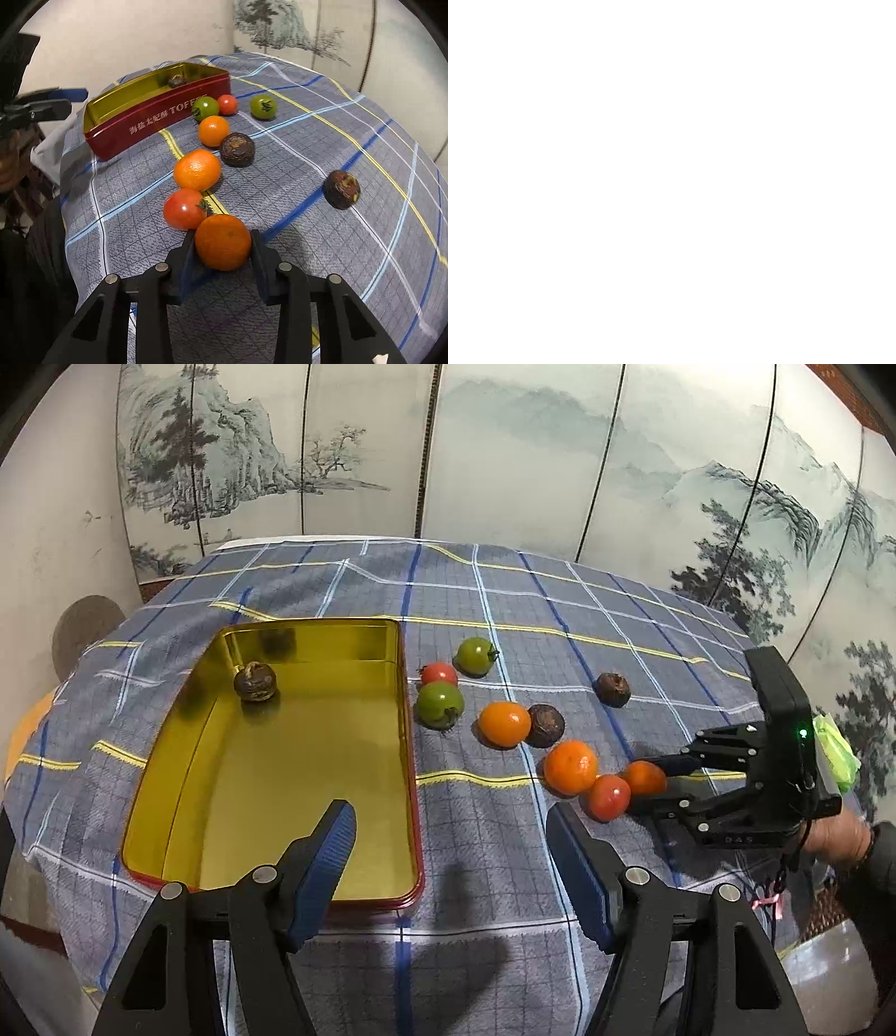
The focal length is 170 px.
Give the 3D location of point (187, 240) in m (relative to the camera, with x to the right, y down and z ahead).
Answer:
(-0.021, 0.031, 0.101)

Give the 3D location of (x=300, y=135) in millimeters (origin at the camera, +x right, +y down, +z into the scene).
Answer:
(101, -70, 198)

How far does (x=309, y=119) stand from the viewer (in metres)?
0.23

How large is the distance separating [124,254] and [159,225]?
0.133ft

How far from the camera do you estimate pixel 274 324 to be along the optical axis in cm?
8.6

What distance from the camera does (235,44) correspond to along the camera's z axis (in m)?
1.31

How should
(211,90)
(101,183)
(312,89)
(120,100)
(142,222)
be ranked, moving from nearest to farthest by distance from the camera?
(142,222)
(101,183)
(211,90)
(120,100)
(312,89)

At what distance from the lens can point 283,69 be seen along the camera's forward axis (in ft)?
1.08

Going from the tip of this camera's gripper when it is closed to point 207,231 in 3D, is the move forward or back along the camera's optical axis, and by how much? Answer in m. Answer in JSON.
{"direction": "back", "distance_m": 0.028}

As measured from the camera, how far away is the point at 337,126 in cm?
21.5

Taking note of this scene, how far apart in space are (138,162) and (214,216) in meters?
0.12

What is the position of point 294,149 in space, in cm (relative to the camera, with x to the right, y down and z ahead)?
(8.4, -4.7, 18.3)

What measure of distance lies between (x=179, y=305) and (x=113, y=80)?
1.82 meters

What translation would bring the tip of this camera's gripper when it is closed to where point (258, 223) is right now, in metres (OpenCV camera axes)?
(0.027, -0.010, 0.003)

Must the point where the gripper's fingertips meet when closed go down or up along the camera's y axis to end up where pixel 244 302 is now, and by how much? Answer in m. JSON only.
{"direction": "down", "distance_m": 0.039}

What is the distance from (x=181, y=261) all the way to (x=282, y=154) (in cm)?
15.0

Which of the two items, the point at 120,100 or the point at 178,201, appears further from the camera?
the point at 120,100

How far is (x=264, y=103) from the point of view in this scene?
0.20 meters

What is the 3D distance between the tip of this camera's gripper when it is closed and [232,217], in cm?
2.7

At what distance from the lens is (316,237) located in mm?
122

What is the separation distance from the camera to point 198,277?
0.11 m

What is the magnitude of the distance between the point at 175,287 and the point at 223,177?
0.11 metres

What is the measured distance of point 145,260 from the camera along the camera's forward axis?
11.6 cm

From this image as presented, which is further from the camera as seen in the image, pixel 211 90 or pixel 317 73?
pixel 317 73

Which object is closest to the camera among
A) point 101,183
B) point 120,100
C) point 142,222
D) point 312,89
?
point 142,222

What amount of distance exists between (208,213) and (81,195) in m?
0.16

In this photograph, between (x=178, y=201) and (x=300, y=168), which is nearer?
(x=178, y=201)
